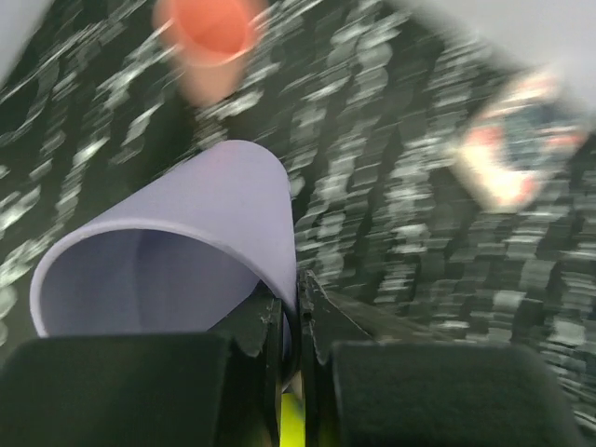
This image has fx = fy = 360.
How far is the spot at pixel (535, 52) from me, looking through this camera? Roughly 53.8 cm.
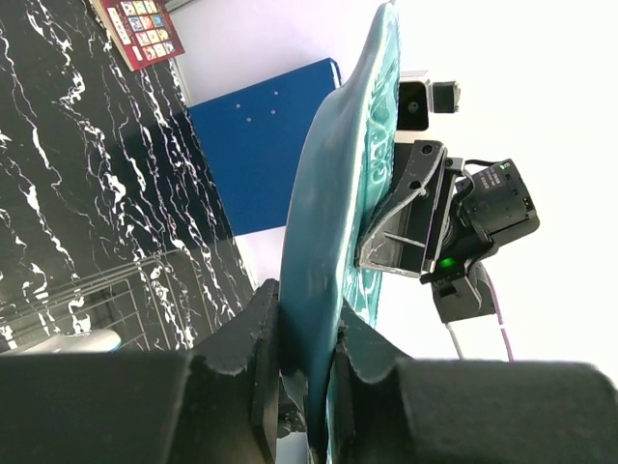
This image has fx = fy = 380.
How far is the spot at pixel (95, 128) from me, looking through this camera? Roughly 52.1 cm.
